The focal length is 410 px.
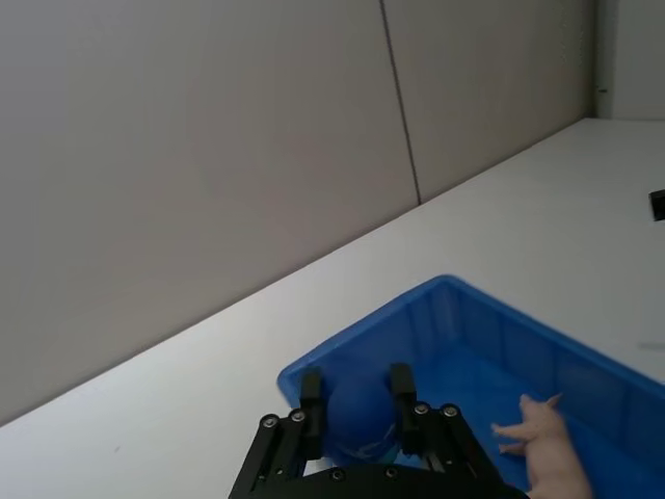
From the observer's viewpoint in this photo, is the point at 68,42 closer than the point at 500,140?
Yes

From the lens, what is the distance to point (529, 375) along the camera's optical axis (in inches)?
12.29

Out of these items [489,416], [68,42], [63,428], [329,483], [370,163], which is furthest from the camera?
[370,163]

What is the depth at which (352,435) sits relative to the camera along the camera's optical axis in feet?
0.516

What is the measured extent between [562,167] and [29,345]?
760mm

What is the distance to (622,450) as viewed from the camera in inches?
10.31

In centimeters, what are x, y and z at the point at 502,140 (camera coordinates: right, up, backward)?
(29.6, 18.1, -71.8)

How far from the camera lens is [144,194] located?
464 millimetres

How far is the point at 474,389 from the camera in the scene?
1.101 ft

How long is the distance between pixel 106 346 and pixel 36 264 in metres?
0.125

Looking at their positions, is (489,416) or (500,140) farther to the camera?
(500,140)

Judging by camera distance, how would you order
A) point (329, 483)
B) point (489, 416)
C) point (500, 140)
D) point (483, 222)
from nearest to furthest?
1. point (329, 483)
2. point (489, 416)
3. point (483, 222)
4. point (500, 140)

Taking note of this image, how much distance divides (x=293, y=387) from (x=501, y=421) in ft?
0.518

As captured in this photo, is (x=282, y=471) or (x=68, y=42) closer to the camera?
(x=282, y=471)

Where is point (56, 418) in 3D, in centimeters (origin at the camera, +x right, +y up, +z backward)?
(-29.7, -18.7, -43.3)

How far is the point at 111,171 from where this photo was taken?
0.440 metres

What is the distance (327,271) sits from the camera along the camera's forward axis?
0.557 meters

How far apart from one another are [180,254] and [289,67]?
0.266 m

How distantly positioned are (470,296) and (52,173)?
42.4 cm

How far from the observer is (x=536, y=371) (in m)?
0.303

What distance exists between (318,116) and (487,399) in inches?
15.33

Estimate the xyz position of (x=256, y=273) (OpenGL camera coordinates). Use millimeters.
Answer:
(-107, -42, -561)

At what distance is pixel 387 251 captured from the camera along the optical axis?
1.856 ft
